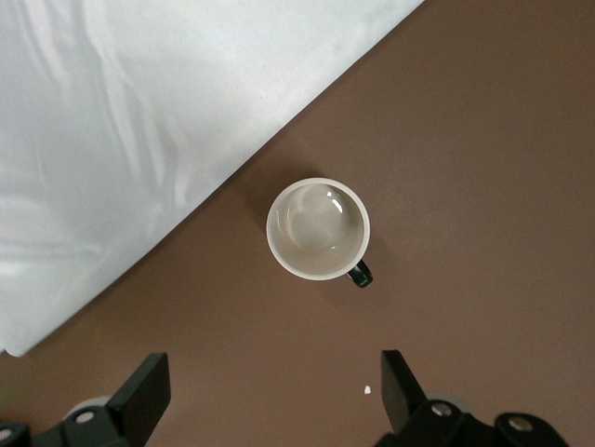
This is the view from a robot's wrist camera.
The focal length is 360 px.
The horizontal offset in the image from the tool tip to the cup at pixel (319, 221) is 3.6 cm to the right.
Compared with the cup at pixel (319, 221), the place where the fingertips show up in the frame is lower.
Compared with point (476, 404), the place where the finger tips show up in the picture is higher.
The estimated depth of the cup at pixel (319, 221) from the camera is 41.2 cm.
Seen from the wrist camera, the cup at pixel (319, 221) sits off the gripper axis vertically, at 3.5 cm up.
